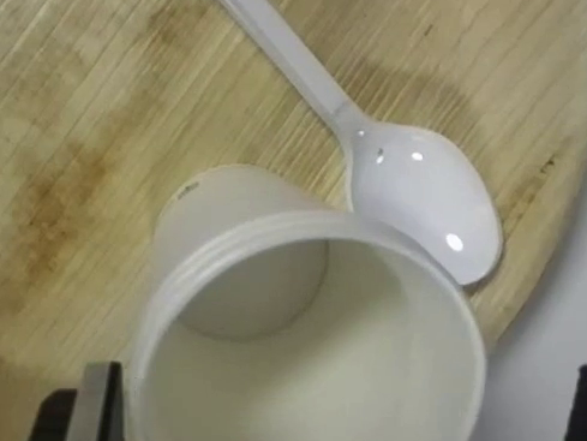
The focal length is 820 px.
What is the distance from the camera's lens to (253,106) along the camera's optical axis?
262 millimetres

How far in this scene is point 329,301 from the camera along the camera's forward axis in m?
0.260

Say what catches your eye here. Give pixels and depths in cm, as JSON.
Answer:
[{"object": "white spoon", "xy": [425, 197], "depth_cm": 26.6}, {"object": "cream-white cup", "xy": [313, 389], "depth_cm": 24.1}]

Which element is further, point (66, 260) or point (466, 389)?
point (66, 260)

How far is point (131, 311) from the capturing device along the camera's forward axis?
0.892 feet

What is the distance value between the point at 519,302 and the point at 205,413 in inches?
4.47

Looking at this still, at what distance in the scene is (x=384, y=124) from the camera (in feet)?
0.867

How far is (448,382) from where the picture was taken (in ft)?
0.649

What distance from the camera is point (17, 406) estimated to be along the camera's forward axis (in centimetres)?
26.3

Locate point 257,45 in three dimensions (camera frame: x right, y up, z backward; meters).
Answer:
(-0.012, 0.053, -0.255)

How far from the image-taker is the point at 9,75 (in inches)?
9.47

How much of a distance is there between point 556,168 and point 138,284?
0.136 metres

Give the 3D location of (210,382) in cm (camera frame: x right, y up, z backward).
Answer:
(-2.5, -4.9, -24.3)

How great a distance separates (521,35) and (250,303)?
11.3 centimetres

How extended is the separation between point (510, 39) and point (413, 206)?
0.055 m

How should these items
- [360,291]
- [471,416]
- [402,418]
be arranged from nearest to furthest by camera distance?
[471,416] < [402,418] < [360,291]

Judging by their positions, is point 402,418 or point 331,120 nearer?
point 402,418

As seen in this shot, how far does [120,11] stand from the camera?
9.61 inches
